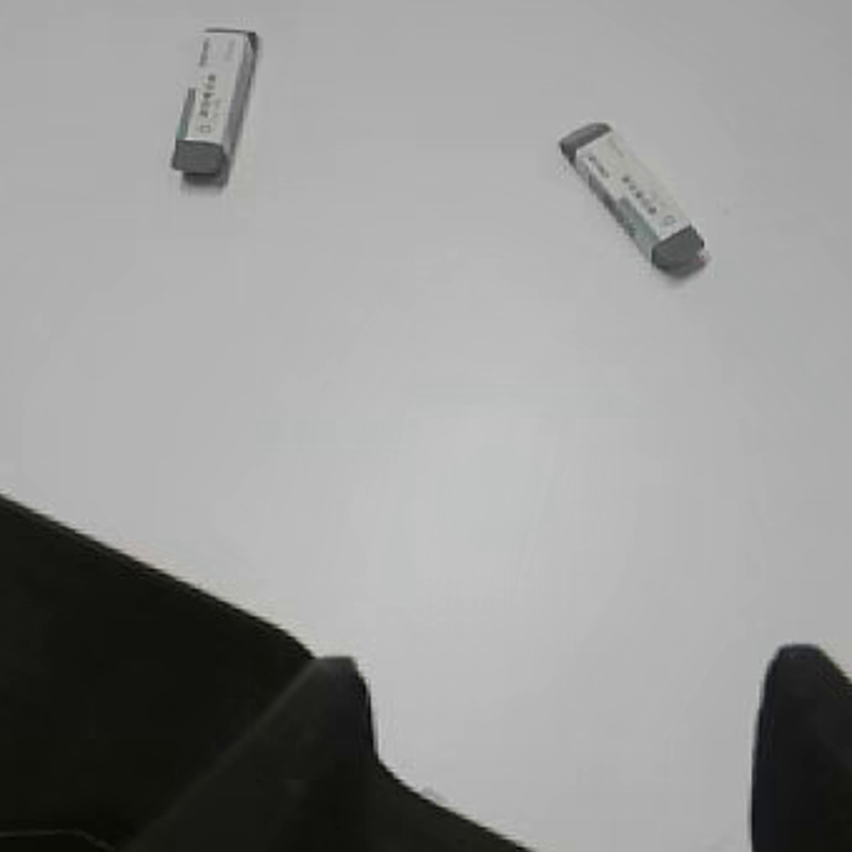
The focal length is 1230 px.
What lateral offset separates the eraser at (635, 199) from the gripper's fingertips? Right 2.7 cm.
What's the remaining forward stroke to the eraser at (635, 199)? 29.6 cm.
